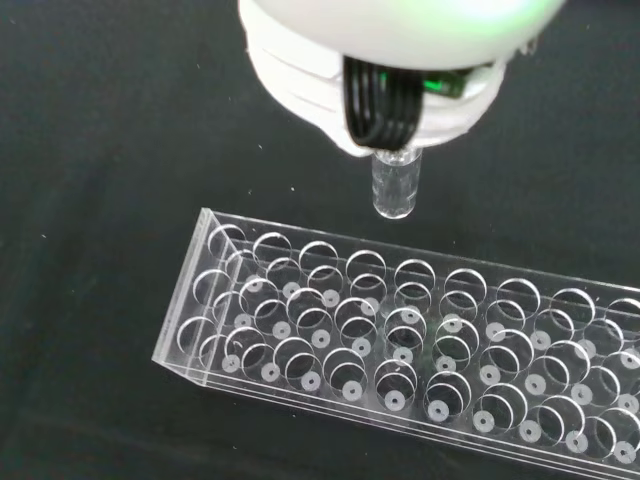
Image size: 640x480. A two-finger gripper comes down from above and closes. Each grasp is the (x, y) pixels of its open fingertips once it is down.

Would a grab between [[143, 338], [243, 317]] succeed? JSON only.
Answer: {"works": true}

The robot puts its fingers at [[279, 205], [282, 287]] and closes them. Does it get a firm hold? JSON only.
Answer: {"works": true}

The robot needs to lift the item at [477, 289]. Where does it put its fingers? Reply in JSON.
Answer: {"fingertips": [[330, 218], [353, 294]]}

